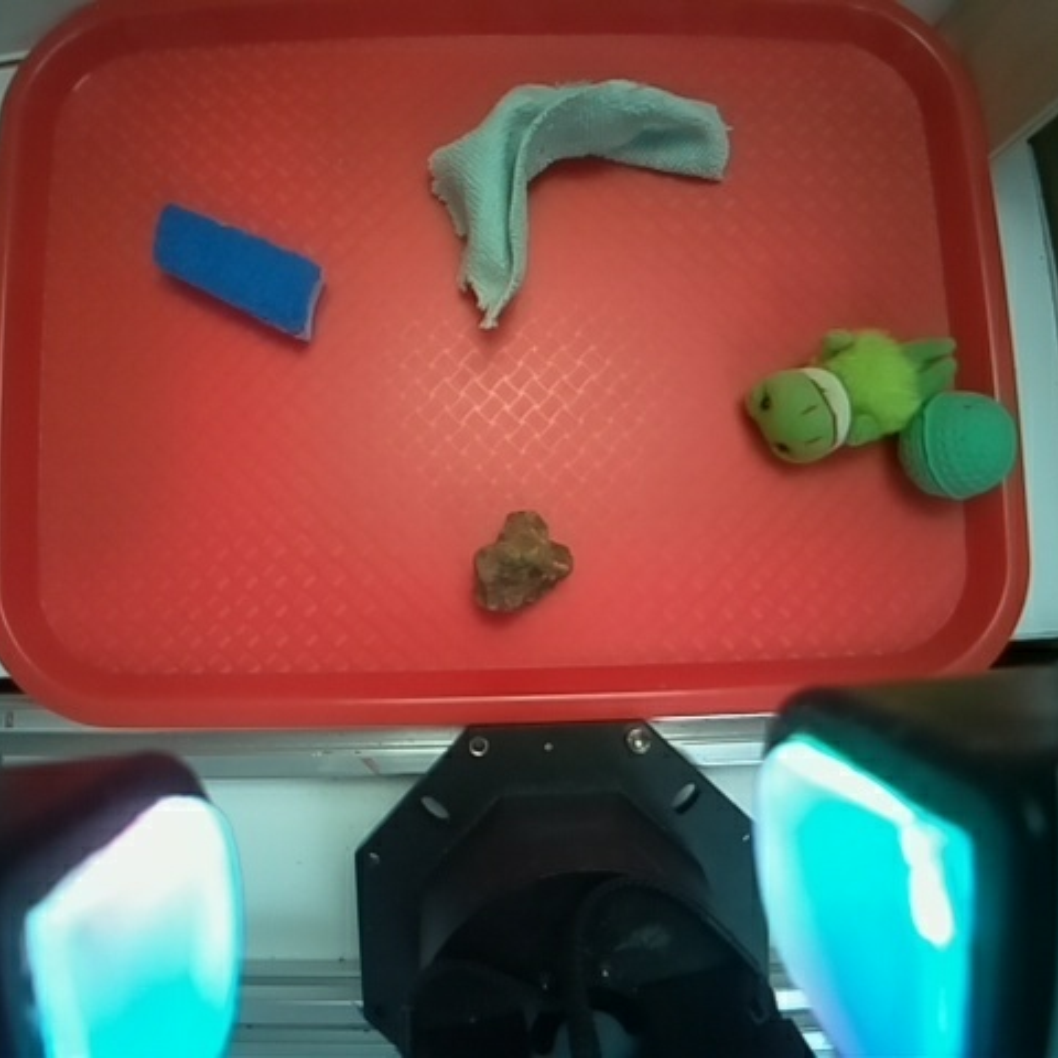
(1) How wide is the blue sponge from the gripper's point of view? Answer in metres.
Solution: 0.027
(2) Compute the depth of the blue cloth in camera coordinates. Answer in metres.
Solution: 0.269
